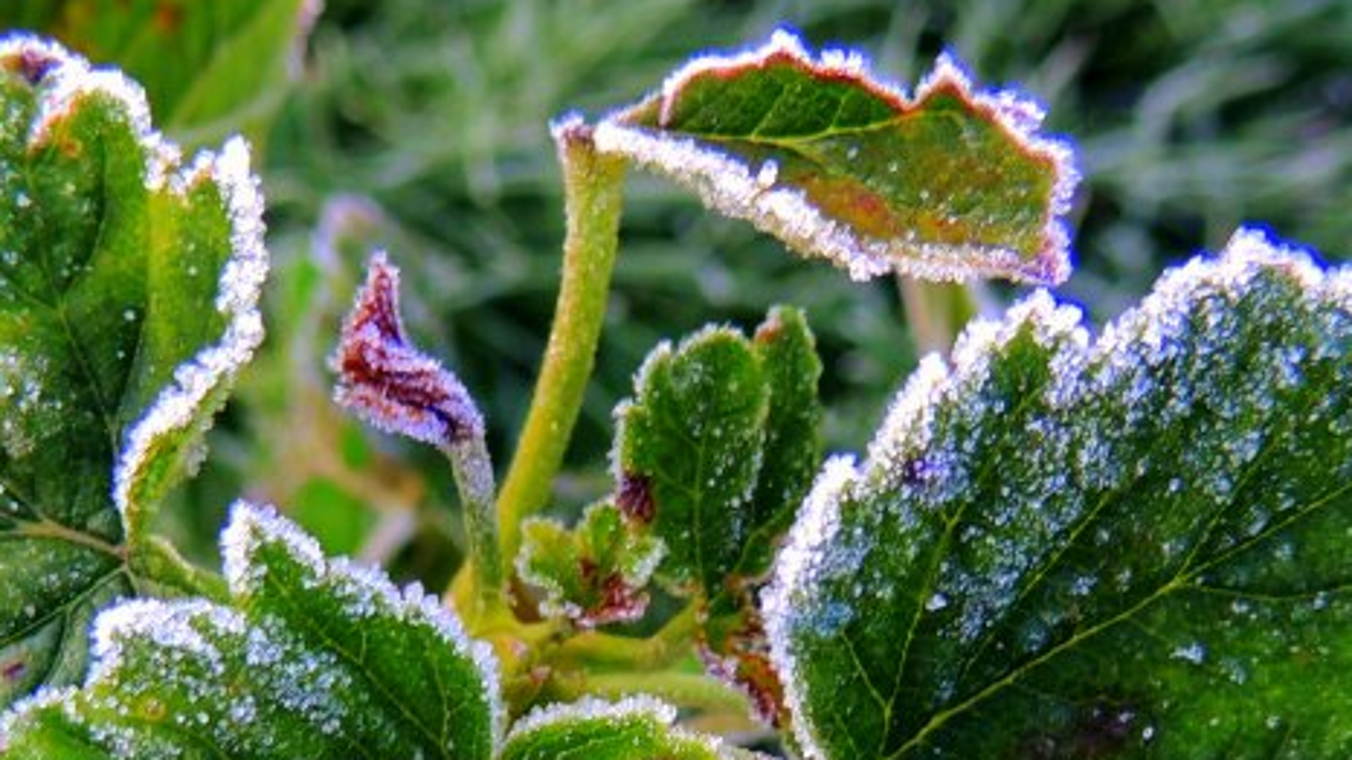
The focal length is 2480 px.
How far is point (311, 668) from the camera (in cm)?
11.4
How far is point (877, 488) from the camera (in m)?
0.11
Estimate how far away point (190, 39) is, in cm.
16.2
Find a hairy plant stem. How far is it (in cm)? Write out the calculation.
Position in the image: (570, 335)
Edge pixels: (500, 596), (593, 131)
Span in pixels = sqrt((593 - 500)^2 + (596 - 131)^2) = 474 px
Real span ≈ 2.4 cm
Depth = focal length * real span / span in pixels = 2480 * 2.4 / 474 = 12.6 cm
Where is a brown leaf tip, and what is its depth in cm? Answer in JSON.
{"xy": [398, 372], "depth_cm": 11.6}
